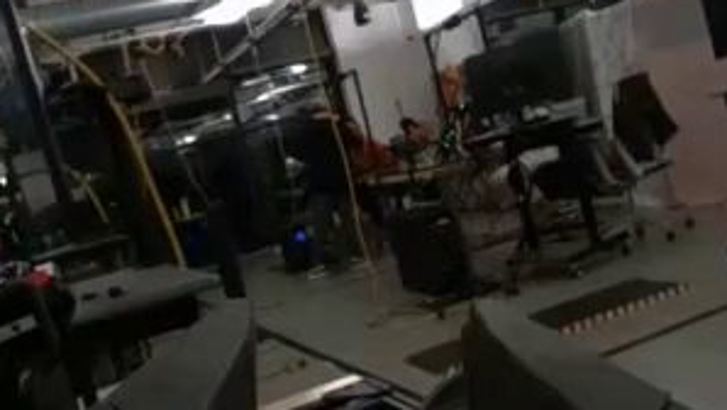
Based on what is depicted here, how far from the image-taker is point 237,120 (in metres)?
5.676

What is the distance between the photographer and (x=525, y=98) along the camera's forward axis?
496.5cm

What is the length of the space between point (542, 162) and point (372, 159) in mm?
1224

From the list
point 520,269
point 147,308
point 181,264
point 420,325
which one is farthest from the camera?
point 520,269

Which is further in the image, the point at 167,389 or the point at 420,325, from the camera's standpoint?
the point at 420,325

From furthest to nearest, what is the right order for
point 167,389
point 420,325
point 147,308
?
1. point 420,325
2. point 147,308
3. point 167,389

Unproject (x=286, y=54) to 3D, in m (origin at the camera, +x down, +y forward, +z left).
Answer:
(-1.094, 5.725, 0.573)

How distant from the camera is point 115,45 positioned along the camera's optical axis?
558.2cm

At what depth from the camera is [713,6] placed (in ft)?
9.816

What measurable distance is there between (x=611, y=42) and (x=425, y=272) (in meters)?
1.988

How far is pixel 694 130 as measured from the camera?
5.343 m

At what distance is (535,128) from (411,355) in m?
1.797

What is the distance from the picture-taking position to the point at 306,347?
4.448 metres

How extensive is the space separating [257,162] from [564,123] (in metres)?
2.132

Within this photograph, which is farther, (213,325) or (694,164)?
(694,164)

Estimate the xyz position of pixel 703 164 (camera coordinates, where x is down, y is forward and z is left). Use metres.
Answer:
(-0.265, 5.348, -2.195)

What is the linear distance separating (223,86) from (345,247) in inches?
57.63

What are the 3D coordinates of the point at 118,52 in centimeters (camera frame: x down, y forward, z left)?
(-110.9, 558.8, 178.8)

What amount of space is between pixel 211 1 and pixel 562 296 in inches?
121.60

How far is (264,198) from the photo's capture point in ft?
18.652

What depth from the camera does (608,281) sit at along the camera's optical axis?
4.345 metres

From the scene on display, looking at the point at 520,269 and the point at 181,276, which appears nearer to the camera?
the point at 181,276

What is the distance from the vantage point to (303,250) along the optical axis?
5735 millimetres
